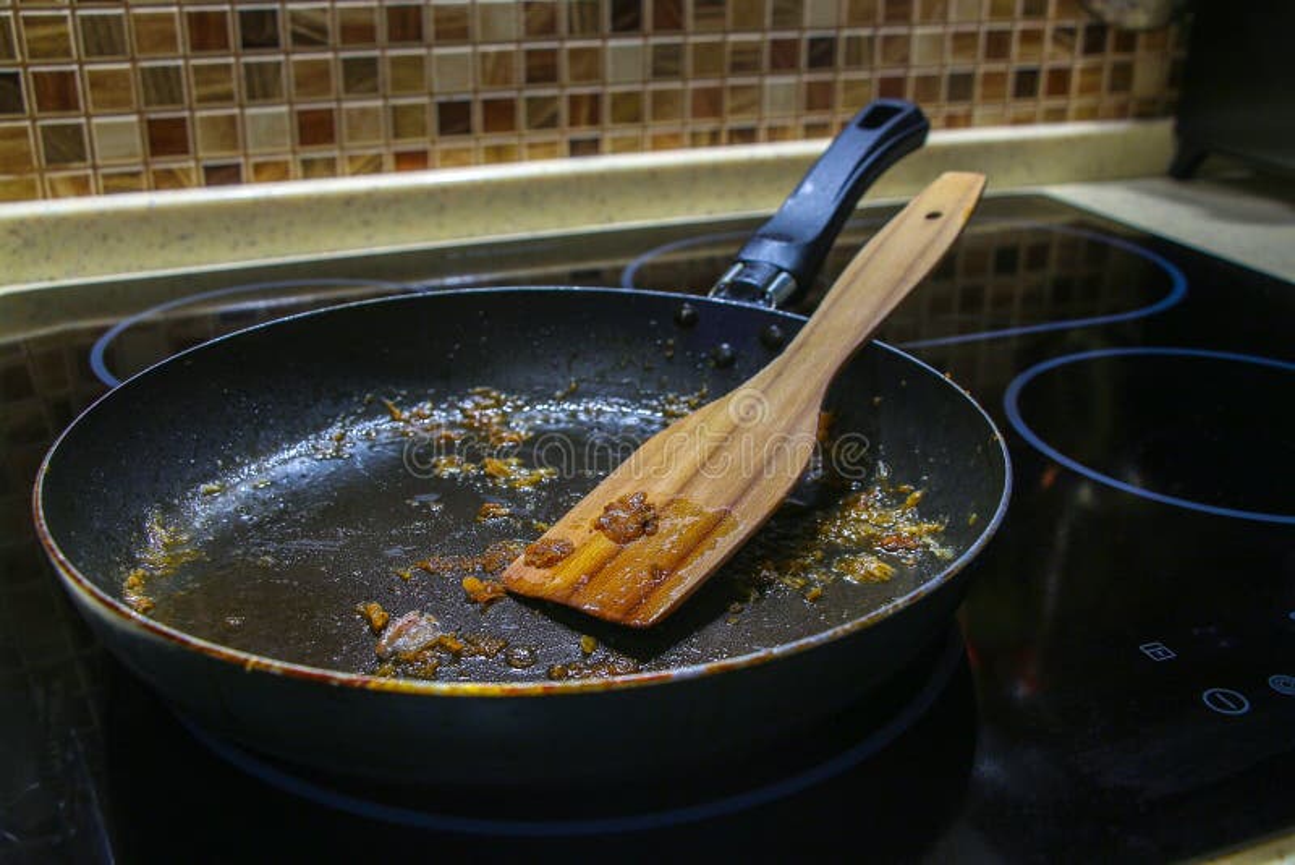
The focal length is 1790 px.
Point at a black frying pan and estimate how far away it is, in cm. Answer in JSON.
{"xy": [374, 524], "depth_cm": 56.1}
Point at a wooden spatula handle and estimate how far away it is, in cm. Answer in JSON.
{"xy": [883, 277], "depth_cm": 60.1}
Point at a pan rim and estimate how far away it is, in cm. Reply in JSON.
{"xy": [494, 690], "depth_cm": 39.9}
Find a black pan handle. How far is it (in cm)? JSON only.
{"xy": [823, 204], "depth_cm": 64.9}
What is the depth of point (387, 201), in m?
0.78
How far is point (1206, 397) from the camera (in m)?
0.65
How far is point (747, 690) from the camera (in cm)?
41.2
